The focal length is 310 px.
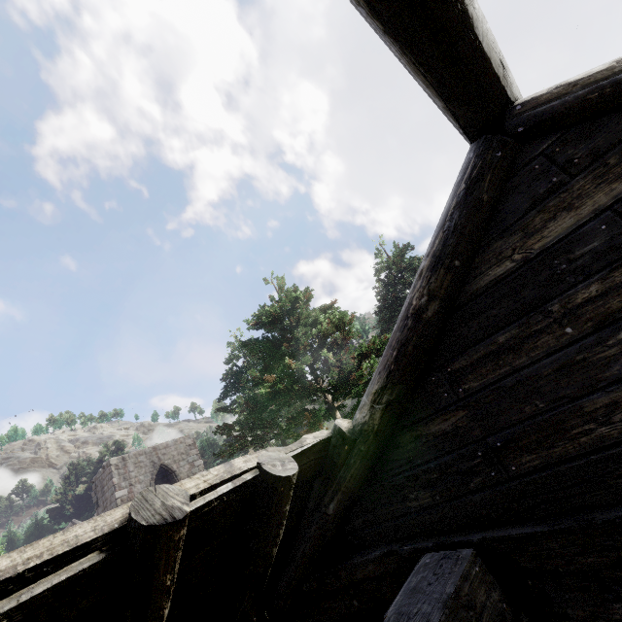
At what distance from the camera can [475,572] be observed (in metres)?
1.91

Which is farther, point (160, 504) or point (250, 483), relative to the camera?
point (250, 483)

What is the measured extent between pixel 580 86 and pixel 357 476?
333 centimetres

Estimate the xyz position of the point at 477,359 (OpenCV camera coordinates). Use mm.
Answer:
(1280, 369, 2389)

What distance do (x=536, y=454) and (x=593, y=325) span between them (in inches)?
36.4

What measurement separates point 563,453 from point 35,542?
2906mm

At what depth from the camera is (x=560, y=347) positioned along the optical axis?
2.07 meters

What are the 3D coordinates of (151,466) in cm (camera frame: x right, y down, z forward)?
(-1120, 1086, 2178)

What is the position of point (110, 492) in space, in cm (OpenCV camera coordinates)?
(-1292, 1167, 2002)

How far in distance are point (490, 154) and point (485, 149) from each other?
6 cm

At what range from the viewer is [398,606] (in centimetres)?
180

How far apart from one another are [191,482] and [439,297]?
7.18 ft

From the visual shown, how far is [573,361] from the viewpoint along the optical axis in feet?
6.61

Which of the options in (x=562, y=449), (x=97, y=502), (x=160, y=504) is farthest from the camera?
(x=97, y=502)

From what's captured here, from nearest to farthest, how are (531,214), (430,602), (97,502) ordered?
1. (430,602)
2. (531,214)
3. (97,502)

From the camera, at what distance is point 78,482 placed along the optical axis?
48344 mm

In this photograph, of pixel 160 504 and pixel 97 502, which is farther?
pixel 97 502

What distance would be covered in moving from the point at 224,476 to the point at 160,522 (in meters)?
0.63

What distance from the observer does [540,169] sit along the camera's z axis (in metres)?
2.23

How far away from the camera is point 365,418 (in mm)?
2750

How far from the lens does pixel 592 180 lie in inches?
80.2

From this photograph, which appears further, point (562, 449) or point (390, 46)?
point (562, 449)

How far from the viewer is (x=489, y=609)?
5.90 feet
